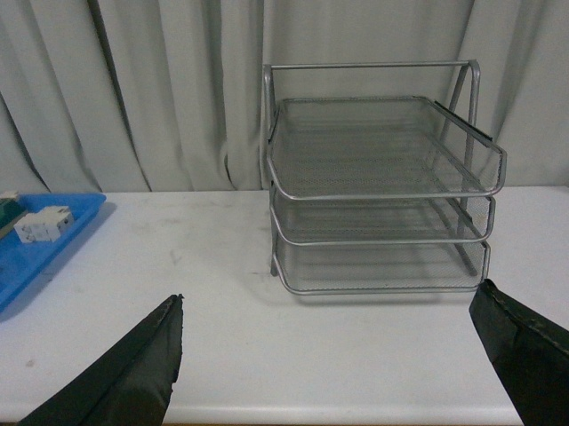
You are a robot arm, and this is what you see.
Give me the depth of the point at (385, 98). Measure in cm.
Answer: 60.4 centimeters
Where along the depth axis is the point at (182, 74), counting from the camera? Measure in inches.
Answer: 22.3 inches
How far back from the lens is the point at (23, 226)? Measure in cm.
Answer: 55.6 centimeters
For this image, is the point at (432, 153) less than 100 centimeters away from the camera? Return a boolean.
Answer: true
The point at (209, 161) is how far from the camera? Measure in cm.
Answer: 66.4 centimeters
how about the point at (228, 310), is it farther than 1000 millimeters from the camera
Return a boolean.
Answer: false
